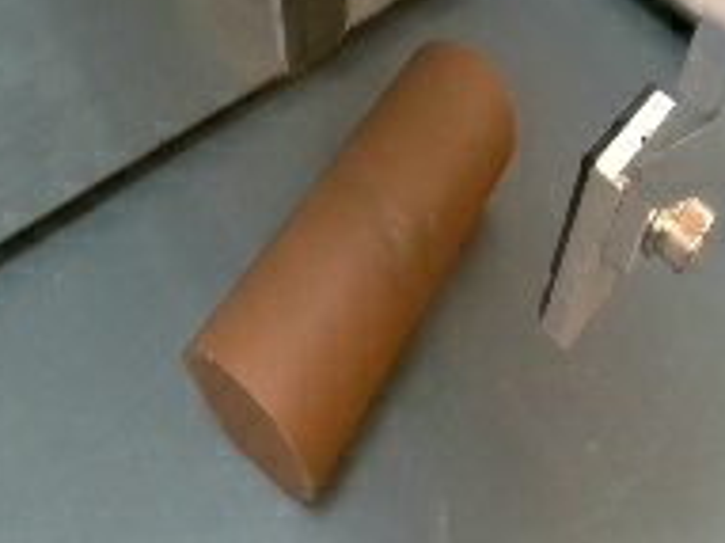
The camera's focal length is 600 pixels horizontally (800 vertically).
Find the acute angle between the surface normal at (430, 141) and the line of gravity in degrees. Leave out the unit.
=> 16
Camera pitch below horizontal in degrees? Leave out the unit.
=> 52
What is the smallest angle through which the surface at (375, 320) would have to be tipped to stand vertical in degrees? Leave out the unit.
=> 34
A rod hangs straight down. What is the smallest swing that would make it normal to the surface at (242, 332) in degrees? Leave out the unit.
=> 8
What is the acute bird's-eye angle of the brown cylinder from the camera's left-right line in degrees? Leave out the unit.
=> 53
